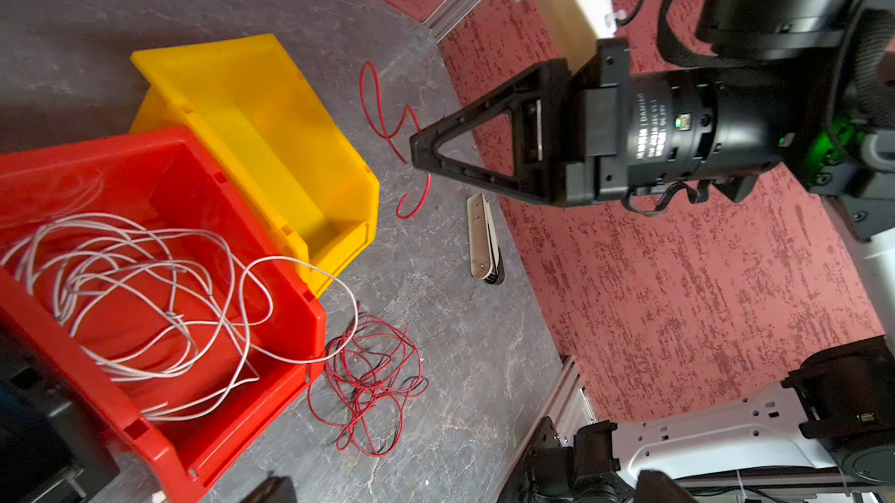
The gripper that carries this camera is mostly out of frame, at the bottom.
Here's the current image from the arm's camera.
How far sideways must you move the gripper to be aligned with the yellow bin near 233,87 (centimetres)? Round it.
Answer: Left: 20 cm.
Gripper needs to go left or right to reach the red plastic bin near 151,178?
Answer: Left.
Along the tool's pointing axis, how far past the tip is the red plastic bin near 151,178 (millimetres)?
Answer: 176 mm.
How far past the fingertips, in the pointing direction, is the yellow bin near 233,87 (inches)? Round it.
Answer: 11 in.
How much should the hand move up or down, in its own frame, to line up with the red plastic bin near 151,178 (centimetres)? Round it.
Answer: Up: 4 cm.
